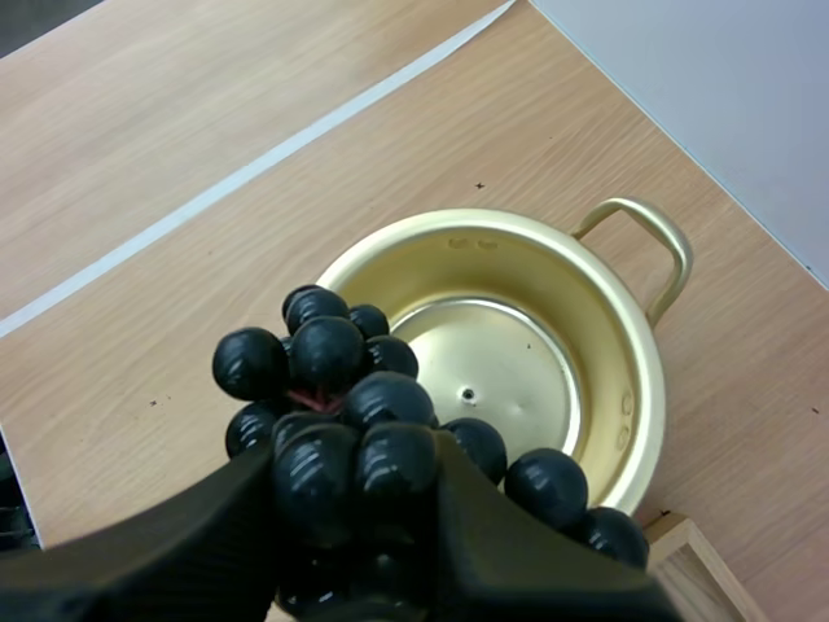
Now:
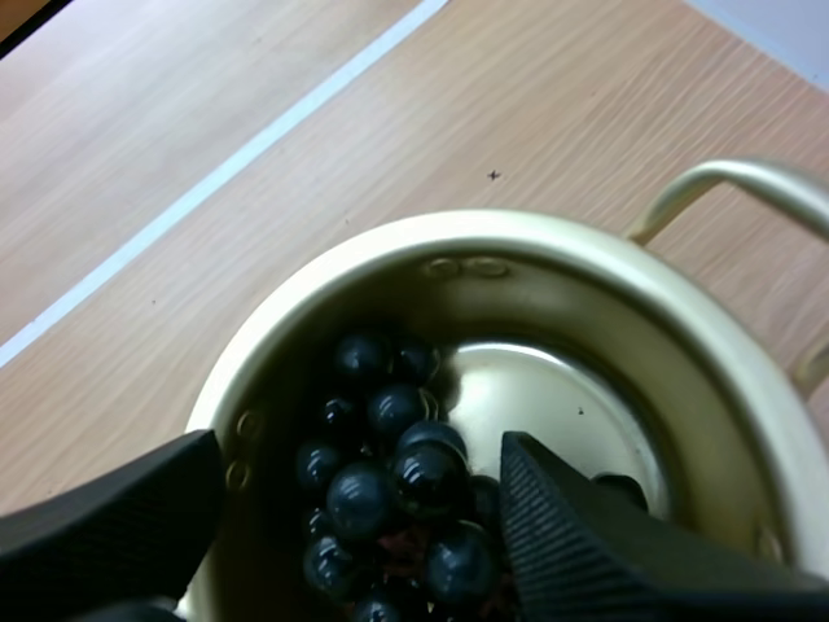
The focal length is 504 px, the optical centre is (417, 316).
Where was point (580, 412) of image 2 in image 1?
[529, 346]
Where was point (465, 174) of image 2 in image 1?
[459, 182]
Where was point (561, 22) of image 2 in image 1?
[532, 83]
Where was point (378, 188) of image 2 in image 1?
[395, 185]
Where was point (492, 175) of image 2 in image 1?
[479, 185]
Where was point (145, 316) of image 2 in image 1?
[204, 263]
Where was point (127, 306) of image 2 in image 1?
[187, 254]
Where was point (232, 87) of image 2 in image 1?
[276, 90]
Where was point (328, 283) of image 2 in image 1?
[388, 245]
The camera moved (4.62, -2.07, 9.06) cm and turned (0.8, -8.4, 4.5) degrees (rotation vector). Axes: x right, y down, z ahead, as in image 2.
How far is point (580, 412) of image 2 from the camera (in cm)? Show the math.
Match in image 1: (529, 346)
Lens distortion: small
Without the rotation = (529, 346) rotated by (-0.8, 8.4, -4.5) degrees = (612, 342)
Shift in y = 342 - 412 = -70 px
Pixels from centre = 342 - 316 = 26 px
Depth = (focal length * move down - pixels from centre * move ahead) / shift = (504 * (-2.07) - 26 * 9.06) / (-70) = (-1043.28 - 235.56) / (-70) = -1278.84 / (-70) = 18.3 cm
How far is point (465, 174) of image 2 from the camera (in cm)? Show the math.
Match in image 1: (459, 182)
Lens distortion: small
Without the rotation = (459, 182) rotated by (-0.8, 8.4, -4.5) degrees = (524, 181)
Shift in x = 524 - 465 = 59 px
Pixels from centre = 524 - 417 = 107 px
Depth = (focal length * move right - pixels from centre * move ahead) / shift = (504 * 4.62 - 107 * 9.06) / 59 = (2328.48 - 969.42) / 59 = 1359.06 / 59 = 23.0 cm
